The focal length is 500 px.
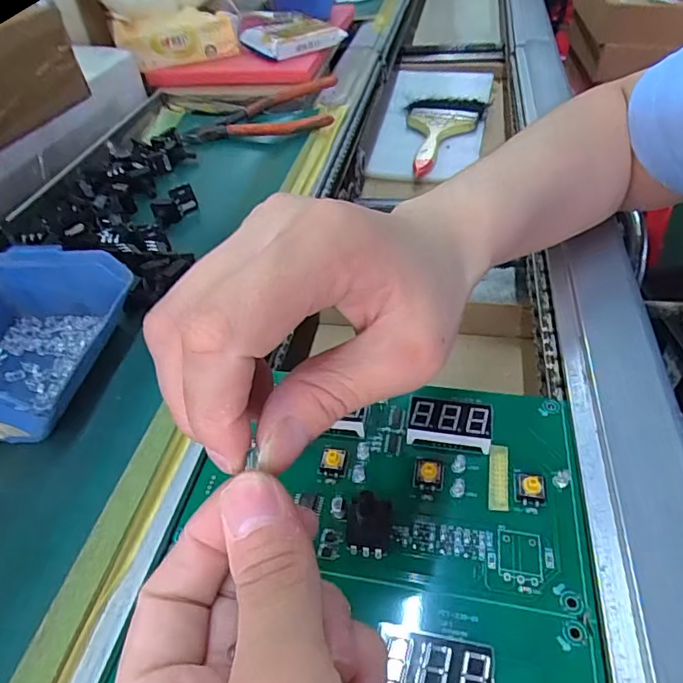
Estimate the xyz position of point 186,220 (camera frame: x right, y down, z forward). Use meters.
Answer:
(-0.122, -0.096, 0.397)

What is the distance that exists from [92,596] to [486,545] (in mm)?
153

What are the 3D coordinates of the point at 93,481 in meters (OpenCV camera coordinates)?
(-0.113, 0.064, 0.231)

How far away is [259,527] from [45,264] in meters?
0.239

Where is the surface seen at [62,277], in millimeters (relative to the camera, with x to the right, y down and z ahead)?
(-162, -37, 295)

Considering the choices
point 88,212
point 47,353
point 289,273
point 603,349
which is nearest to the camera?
point 289,273

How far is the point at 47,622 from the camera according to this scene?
0.611 ft

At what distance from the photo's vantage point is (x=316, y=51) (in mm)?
591

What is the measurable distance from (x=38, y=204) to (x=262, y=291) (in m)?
0.360

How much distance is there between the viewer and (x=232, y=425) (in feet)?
0.410

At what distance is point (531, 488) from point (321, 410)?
0.394 feet

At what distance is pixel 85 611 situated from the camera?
18.7 cm

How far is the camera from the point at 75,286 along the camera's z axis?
0.298 metres

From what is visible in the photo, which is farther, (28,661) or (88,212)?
(88,212)

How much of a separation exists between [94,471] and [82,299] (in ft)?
0.385

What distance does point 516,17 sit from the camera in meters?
2.029

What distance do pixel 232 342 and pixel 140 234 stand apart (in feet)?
0.892

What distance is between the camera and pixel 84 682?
6.99 inches

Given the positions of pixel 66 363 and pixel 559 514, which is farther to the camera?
pixel 66 363

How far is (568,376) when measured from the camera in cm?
25.3

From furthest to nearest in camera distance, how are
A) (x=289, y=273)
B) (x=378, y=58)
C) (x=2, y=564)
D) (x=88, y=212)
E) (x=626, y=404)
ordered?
1. (x=378, y=58)
2. (x=88, y=212)
3. (x=626, y=404)
4. (x=2, y=564)
5. (x=289, y=273)

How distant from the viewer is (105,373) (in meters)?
0.284

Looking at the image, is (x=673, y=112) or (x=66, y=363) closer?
(x=673, y=112)
